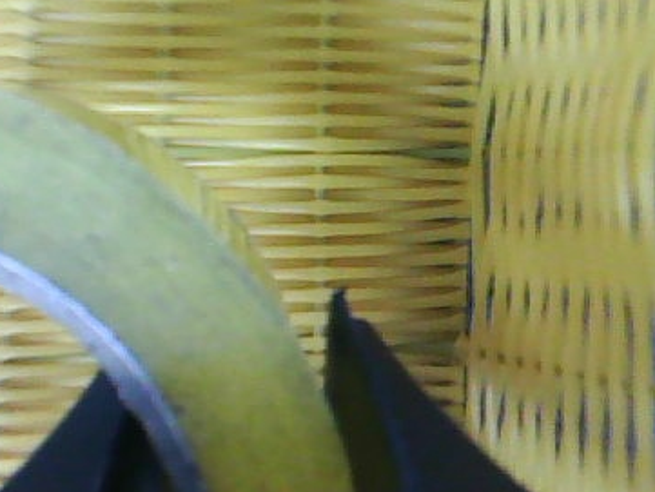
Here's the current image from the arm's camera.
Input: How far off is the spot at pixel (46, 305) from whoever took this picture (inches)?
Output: The depth is 3.3 in.
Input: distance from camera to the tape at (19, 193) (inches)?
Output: Roughly 3.2 in from the viewpoint.
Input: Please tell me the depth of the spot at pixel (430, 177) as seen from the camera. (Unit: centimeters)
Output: About 22.1 cm.
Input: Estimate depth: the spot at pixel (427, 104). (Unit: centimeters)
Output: Around 22.0 cm.
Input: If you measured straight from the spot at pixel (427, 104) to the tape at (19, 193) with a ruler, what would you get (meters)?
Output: 0.151 m or so.
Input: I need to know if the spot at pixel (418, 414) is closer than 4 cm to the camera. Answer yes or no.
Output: no
